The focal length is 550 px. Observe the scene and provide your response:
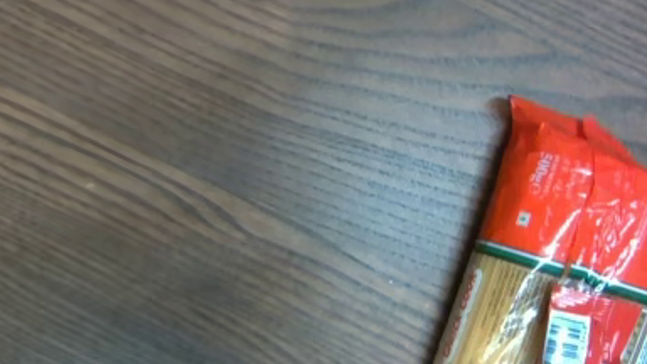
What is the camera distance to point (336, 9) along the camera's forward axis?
25.7 centimetres

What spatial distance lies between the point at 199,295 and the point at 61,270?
2.57 inches

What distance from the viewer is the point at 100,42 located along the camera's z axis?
24.5 cm

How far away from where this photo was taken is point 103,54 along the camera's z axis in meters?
0.245

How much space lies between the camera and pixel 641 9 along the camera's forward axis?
0.890 ft

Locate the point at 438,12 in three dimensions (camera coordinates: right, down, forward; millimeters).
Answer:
(51, -76, 262)

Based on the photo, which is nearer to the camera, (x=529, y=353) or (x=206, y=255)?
(x=529, y=353)

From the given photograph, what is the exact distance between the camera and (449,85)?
26.1 centimetres

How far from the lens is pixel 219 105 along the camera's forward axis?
0.819 ft

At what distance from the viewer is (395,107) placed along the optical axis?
25.8 cm

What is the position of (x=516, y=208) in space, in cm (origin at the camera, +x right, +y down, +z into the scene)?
(7.8, 1.1, 23.4)

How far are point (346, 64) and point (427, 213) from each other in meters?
0.077

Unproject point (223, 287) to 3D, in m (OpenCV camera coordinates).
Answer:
(-0.047, 0.049, 0.247)

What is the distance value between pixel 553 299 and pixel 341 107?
0.120 m

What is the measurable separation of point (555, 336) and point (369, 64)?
0.453 feet

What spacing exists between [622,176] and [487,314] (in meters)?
0.076

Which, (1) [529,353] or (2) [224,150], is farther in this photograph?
(2) [224,150]

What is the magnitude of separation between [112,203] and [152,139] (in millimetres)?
35

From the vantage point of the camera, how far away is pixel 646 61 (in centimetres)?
27.1

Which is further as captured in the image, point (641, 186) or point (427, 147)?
point (427, 147)

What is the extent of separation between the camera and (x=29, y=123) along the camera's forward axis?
0.240m
